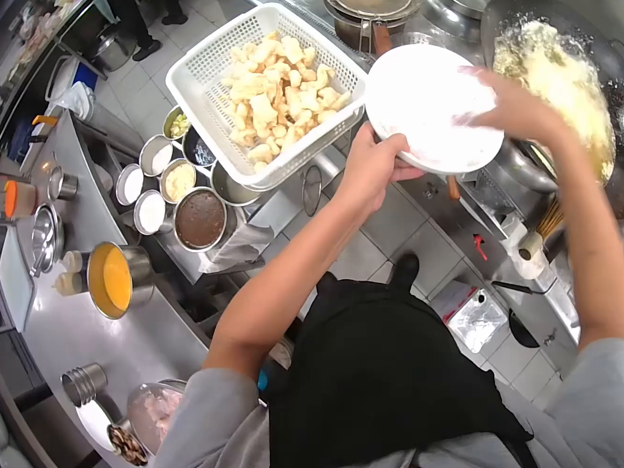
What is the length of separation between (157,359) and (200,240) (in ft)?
1.302

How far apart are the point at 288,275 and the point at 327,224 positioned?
7.6 centimetres

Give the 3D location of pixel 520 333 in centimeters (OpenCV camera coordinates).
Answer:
(108.2, 53.1, 117.7)

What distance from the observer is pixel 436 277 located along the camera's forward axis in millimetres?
1459

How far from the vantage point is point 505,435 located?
158 mm

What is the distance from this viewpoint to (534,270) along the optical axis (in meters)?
0.683

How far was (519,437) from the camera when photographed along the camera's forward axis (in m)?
0.154

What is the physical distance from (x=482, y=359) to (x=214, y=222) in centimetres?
161.9

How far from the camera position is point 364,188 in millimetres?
325

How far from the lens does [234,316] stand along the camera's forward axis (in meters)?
0.345

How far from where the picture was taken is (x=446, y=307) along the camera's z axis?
1246 mm

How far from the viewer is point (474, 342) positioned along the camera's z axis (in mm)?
1107

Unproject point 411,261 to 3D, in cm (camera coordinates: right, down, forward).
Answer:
(53.5, 14.9, 149.6)

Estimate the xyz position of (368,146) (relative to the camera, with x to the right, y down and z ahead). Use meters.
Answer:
(0.067, -0.109, 0.344)

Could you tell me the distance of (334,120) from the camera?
531 mm
